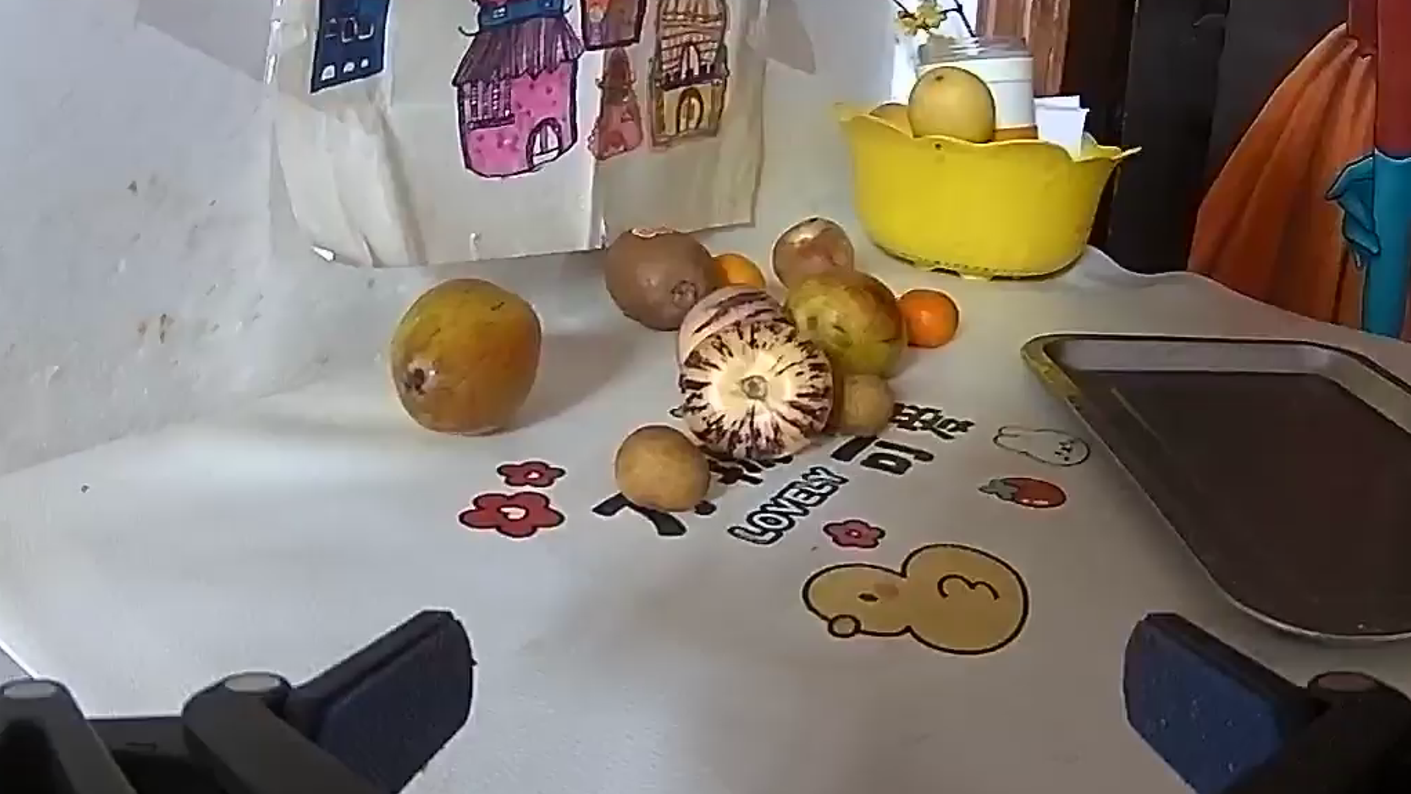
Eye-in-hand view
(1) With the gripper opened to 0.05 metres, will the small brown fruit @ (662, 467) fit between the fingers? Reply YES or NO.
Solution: YES
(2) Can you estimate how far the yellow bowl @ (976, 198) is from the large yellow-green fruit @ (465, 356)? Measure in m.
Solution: 0.403
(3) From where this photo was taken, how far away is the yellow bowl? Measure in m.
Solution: 0.642
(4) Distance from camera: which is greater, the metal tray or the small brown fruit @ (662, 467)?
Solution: metal tray
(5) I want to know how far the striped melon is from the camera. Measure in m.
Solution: 0.343
